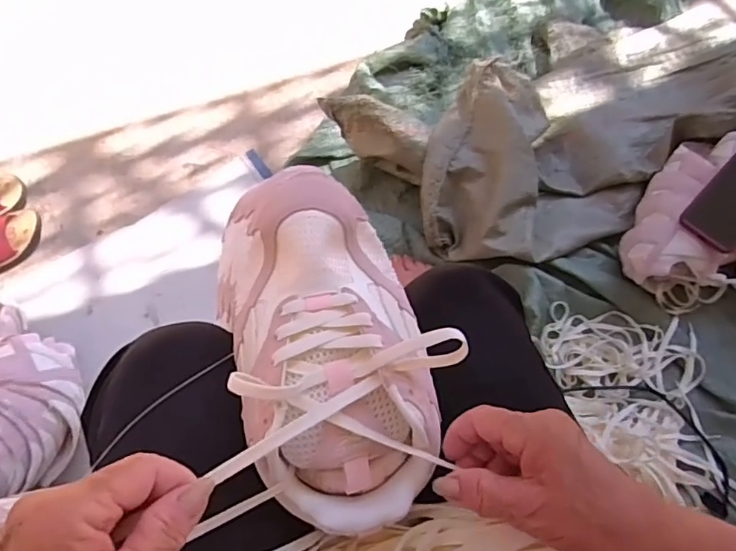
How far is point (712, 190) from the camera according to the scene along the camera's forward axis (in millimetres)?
762

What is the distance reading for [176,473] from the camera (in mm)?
257

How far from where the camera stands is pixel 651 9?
101.0 centimetres

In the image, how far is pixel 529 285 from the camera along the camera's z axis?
2.569ft

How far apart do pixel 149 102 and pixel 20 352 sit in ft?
2.871

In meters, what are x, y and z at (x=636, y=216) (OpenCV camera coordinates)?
(0.421, -0.092, 0.832)

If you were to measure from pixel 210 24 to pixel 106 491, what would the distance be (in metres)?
1.305

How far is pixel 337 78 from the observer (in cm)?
104.3

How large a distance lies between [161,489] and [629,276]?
2.390ft

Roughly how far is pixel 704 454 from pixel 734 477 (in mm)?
48

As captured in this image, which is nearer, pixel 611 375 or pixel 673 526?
pixel 673 526

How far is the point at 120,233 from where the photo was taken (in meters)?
0.909

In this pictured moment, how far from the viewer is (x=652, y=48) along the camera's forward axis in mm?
929

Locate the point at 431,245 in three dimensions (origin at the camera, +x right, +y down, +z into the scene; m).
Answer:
(0.100, -0.047, 0.845)

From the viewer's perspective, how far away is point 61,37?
1.318 meters

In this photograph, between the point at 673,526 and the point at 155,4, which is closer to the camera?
the point at 673,526

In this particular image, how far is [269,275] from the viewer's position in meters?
0.358

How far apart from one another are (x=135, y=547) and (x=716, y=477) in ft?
2.544

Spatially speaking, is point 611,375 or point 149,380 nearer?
point 149,380

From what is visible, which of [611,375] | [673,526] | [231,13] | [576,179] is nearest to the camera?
[673,526]

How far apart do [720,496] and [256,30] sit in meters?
1.288

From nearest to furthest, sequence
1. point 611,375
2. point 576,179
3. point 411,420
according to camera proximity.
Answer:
point 411,420 → point 611,375 → point 576,179

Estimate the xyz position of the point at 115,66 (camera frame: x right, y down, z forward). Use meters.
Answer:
(-0.608, -0.505, 1.352)
